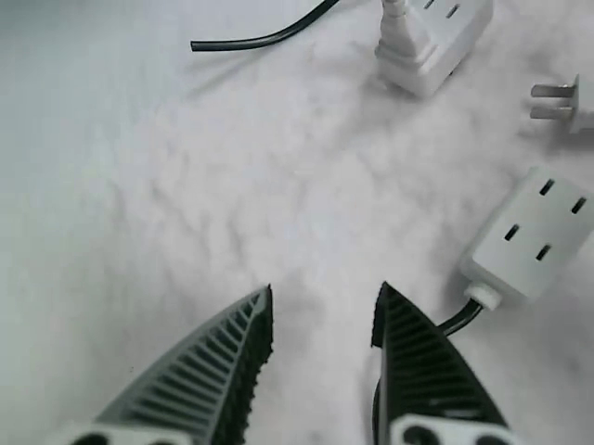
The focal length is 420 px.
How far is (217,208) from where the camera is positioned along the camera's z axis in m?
0.20

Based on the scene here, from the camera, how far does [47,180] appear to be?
0.23m

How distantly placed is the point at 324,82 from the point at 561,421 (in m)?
0.17

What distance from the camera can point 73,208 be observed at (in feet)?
0.71

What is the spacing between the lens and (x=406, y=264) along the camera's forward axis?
0.17m

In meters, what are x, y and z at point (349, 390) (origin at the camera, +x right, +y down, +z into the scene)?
(0.020, 0.064, 0.161)

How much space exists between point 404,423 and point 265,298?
5.5 cm

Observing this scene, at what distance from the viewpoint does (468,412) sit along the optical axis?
0.08 meters

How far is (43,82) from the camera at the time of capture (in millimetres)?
249

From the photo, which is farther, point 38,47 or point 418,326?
point 38,47

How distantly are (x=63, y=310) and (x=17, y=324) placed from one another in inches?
1.04

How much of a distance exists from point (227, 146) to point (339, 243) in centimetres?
7.6

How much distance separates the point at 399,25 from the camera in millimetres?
160

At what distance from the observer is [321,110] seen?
0.20m

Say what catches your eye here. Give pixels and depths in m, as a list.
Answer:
- white outlet block (534, 231): 0.145 m

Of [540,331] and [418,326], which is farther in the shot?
[540,331]

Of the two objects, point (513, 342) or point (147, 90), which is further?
point (147, 90)

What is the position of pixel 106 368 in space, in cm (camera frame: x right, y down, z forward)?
(-8.5, 6.4, 18.7)
